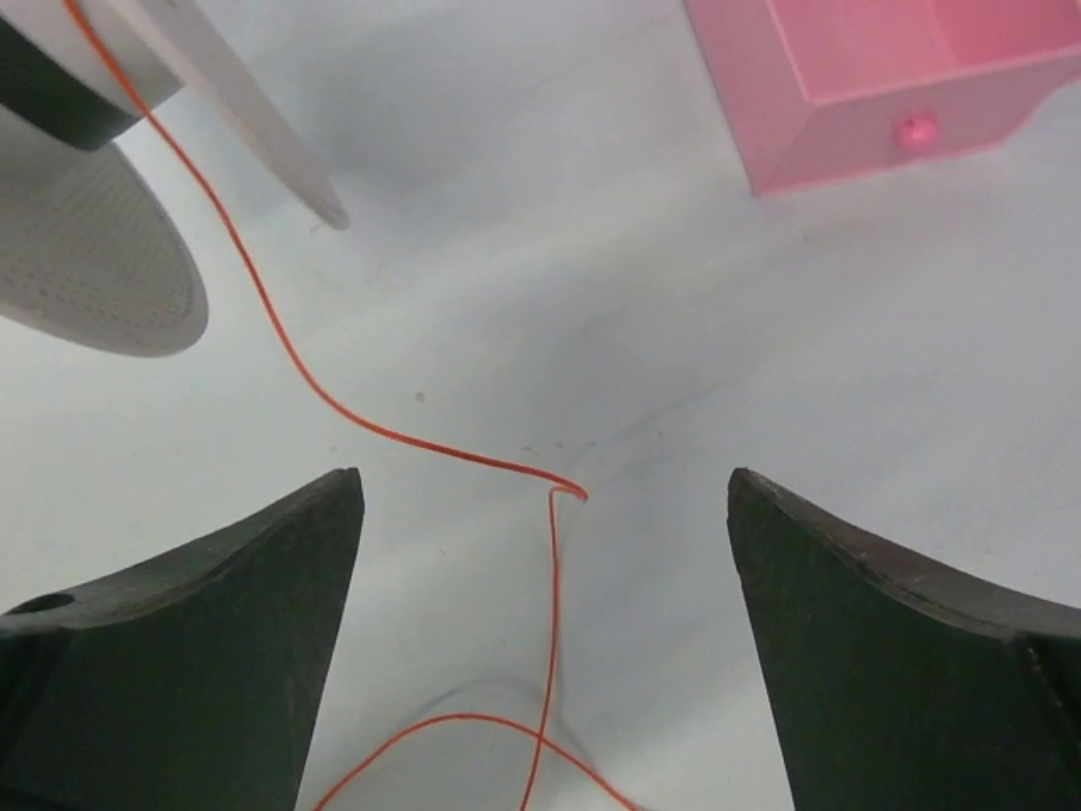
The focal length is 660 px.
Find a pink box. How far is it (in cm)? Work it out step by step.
Pixel: (853, 117)
Edges: (722, 97), (1046, 97)
Apparent size = 1046 - 722 = 324 px
True size ≈ 15.8 cm
Depth = focal length * true size / apparent size = 660 * 15.8 / 324 = 32.2 cm
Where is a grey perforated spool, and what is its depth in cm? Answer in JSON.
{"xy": [98, 274], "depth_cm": 17.5}
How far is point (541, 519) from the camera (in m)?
0.308
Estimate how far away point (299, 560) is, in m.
0.112
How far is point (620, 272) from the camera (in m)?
0.339
